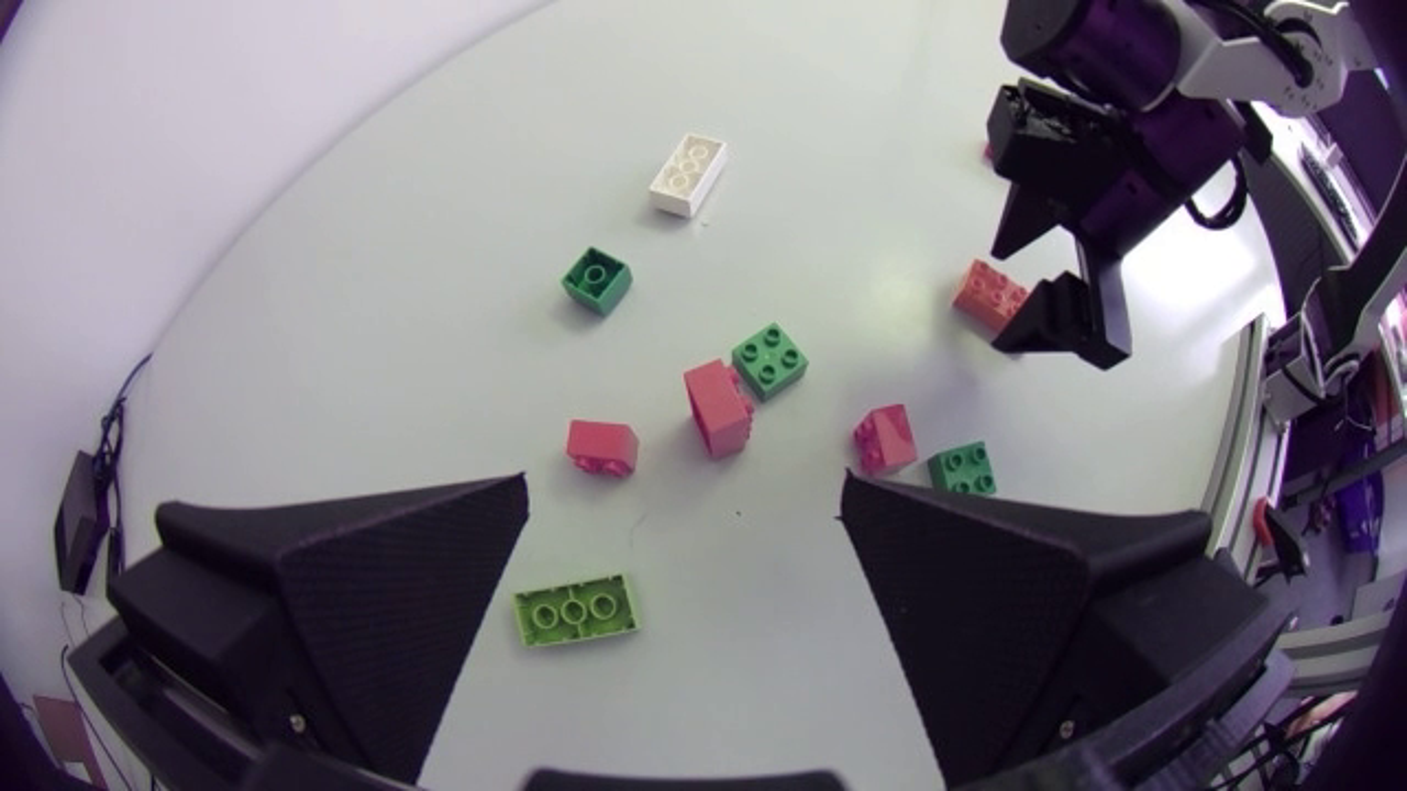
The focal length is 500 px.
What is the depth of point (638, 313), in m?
0.315
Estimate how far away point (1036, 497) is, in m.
0.240
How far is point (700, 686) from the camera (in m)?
0.224
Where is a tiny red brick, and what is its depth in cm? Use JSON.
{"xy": [603, 442], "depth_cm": 25.2}
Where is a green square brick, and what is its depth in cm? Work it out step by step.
Location: (770, 361)
Opposite edges: (751, 338), (787, 386)
Size in the image = √((787 − 751)² + (386 − 338)²) = 60 px
True size ≈ 3.3 cm
Distance from the camera = focal length × true size / size in the image = 500 × 3.3 / 60 = 27.5 cm
